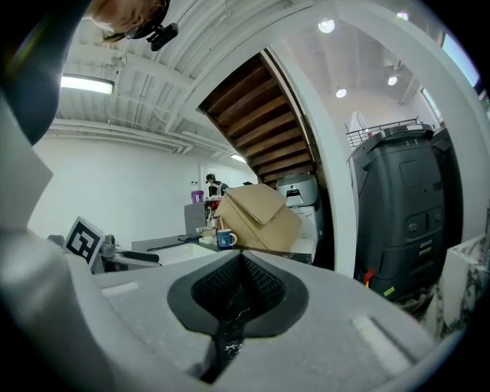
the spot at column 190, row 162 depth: 278.3 centimetres.
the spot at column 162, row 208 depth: 215.4 centimetres.
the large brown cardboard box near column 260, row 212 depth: 55.2 centimetres.
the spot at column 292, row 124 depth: 156.5 centimetres.
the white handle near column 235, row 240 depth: 54.8 centimetres.
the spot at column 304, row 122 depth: 172.8 centimetres.
